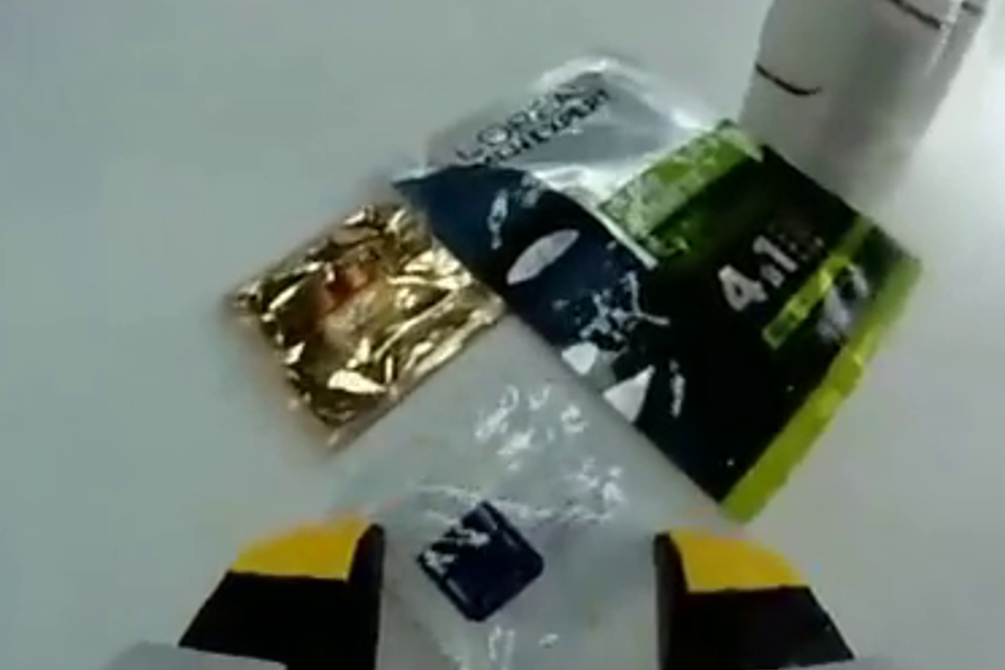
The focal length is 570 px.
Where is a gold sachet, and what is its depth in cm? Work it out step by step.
Location: (368, 309)
Opposite edges: (285, 371), (447, 254)
Size in the image = √((447 − 285)² + (371 − 254)²) = 200 px
Physical size ≈ 5.9 cm
Depth = focal length × physical size / size in the image = 570 × 5.9 / 200 = 16.8 cm
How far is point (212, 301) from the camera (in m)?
0.16
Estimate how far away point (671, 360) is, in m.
0.15
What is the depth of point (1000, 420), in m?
0.14
